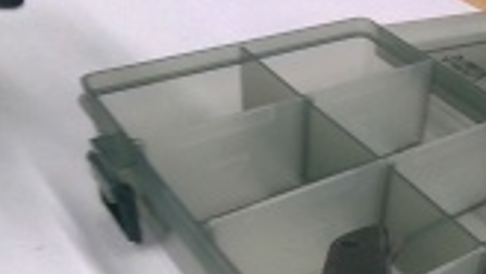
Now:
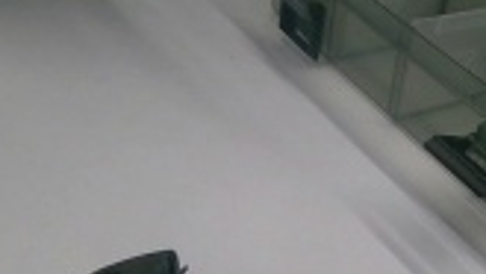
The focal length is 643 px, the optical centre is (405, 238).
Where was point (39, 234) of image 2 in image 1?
out of view
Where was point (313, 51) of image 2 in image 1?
[134, 233]
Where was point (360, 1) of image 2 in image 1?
[158, 189]
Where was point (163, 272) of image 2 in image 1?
on the gripper
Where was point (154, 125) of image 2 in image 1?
out of view
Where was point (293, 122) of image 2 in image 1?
out of view
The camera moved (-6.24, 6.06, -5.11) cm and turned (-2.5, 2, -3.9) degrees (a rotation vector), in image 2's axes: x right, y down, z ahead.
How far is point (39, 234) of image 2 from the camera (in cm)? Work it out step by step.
In image 1: out of view, so can't triangulate
Depth by eye ≈ 18.3 cm
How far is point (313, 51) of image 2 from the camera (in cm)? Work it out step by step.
In image 1: (134, 233)
Lens distortion: small
Corrected for the turn = (134, 233) rotated by (2.5, -2, 3.9) degrees = (109, 185)
Parallax in x = 109 − 313 = -204 px
Pixels from centre = 109 − 405 = -296 px
Depth = (focal length × move right − pixels from centre × move ahead) ÷ parallax = (643 × (-6.24) − (-296) × (-5.11)) ÷ (-204) = (-4012.32 − 1512.56) ÷ (-204) = -5524.88 ÷ (-204) = 27.1 cm
